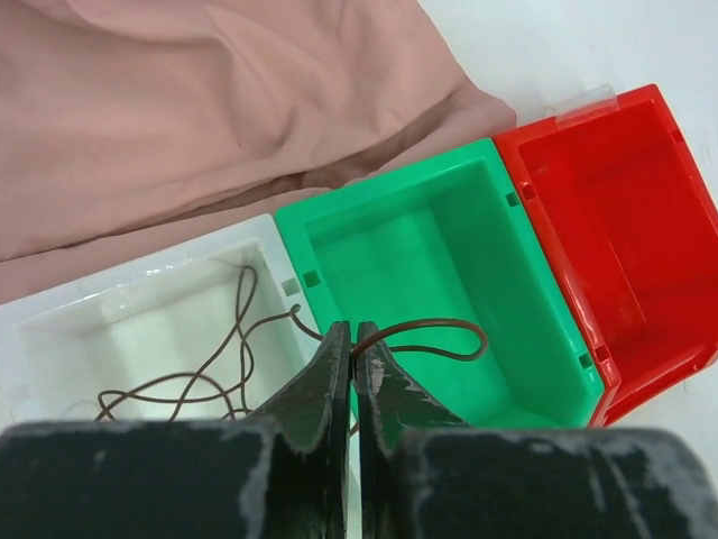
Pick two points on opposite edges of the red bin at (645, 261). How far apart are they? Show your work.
Physical size ≈ 17.8 cm
Opposite edges: (590, 107), (681, 378)
Size in the image = √((681 - 590)² + (378 - 107)²) = 286 px
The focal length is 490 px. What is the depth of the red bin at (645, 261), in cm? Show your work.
Distance = focal length · physical size / size in the image = 490 · 17.8 / 286 = 30.5 cm
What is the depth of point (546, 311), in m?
0.244
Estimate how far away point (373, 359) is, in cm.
11.0
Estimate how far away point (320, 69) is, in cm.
30.6
